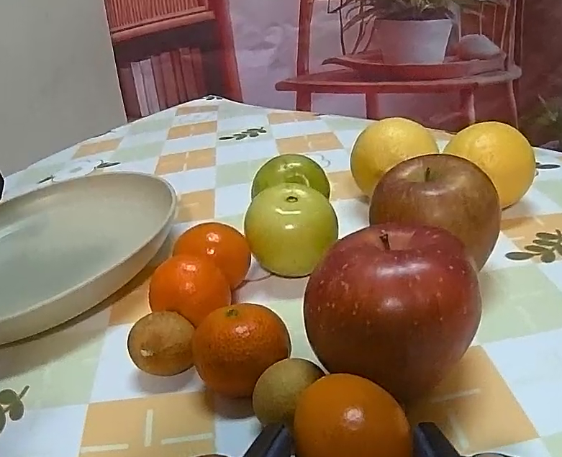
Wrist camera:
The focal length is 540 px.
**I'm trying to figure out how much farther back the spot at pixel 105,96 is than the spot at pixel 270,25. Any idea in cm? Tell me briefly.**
It's 32.5 centimeters farther away.

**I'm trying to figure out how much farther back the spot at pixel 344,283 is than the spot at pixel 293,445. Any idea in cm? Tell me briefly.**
It's 3.7 centimeters farther away.

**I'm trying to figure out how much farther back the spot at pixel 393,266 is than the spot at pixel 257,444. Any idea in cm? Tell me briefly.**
It's 5.0 centimeters farther away.

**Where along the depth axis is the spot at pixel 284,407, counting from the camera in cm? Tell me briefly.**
Roughly 17.0 centimeters from the viewpoint.

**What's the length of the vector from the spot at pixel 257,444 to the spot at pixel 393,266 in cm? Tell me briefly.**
~7.5 centimeters

